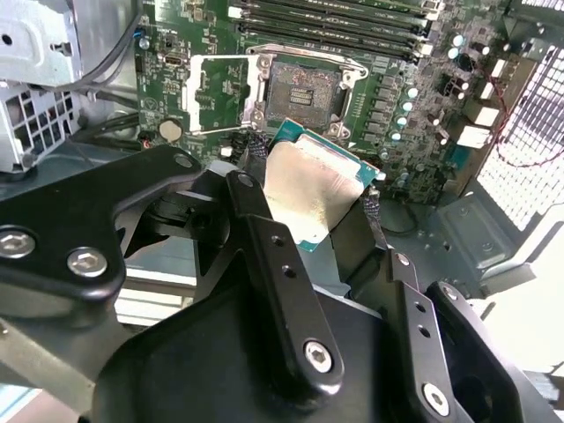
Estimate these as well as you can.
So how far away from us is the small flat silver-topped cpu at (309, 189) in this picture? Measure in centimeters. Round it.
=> around 15 centimeters
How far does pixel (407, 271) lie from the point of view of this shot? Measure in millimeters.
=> around 114 millimeters
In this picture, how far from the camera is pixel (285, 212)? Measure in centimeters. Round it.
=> around 15 centimeters
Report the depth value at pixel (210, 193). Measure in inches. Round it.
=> around 4 inches
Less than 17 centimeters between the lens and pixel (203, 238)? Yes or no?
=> yes
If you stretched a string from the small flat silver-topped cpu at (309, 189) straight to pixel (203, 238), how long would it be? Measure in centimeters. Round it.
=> around 5 centimeters
